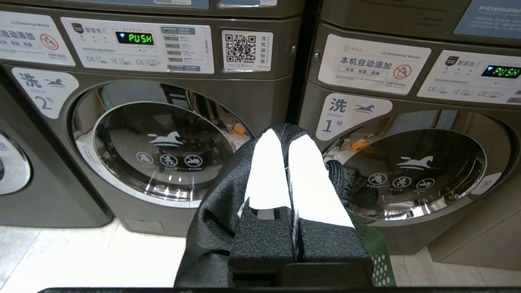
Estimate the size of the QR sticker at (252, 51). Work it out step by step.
True span ≈ 9.9 cm
Endpoints: (222, 50), (271, 52)
Span in pixels = √((271 - 222)² + (52 - 50)²) = 49 px
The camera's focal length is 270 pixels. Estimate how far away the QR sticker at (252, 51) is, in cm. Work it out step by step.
Distance = focal length × true span / span in pixels = 270 × 9.9 / 49 = 54.6 cm
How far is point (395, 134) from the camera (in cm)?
65.3
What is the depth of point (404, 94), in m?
0.557
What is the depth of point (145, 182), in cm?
89.2
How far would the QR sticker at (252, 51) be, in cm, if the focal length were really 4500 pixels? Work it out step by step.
Distance = focal length × true span / span in pixels = 4500 × 9.9 / 49 = 909.2 cm
